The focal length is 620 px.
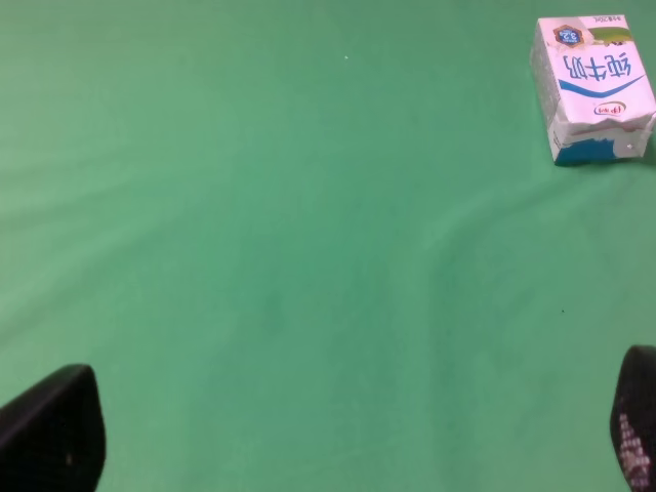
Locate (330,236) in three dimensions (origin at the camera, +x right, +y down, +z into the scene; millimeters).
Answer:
(-1, -9, 399)

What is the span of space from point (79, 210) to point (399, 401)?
0.781 feet

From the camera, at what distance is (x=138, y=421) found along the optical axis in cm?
33.7

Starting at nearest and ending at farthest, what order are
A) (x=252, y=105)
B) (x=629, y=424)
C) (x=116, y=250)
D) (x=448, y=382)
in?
(x=629, y=424) → (x=448, y=382) → (x=116, y=250) → (x=252, y=105)

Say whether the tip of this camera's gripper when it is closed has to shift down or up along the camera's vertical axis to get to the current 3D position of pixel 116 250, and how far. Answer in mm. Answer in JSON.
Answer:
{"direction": "up", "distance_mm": 30}

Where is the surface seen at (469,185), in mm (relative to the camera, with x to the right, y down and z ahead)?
(93, -44, 421)

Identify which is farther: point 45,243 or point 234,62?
point 234,62

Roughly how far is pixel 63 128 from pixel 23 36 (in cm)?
11.0

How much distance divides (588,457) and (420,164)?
209 mm

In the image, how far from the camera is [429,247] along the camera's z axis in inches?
15.55

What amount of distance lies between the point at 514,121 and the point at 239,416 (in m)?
0.28

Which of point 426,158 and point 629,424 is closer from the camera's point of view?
point 629,424

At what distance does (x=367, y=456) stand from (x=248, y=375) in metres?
0.08

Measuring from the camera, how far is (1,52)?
483 mm

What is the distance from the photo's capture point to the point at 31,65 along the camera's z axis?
477mm

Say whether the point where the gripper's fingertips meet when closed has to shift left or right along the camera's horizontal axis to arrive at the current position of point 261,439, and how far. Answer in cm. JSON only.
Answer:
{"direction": "left", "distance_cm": 4.1}

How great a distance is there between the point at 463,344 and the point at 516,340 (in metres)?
0.03

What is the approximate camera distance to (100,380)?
0.35 metres

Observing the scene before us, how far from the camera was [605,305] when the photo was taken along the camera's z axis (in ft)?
1.23

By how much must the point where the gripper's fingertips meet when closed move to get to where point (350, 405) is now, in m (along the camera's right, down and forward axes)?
(0.006, 0.055, 0.219)

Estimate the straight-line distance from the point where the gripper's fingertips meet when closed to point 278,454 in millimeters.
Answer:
221

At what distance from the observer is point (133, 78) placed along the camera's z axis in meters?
0.47

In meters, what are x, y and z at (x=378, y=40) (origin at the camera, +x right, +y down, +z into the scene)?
(0.037, -0.166, 0.496)

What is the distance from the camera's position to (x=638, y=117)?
15.59 inches

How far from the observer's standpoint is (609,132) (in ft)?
1.32

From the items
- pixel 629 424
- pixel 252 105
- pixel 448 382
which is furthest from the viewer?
pixel 252 105

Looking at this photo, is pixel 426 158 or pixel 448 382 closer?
pixel 448 382
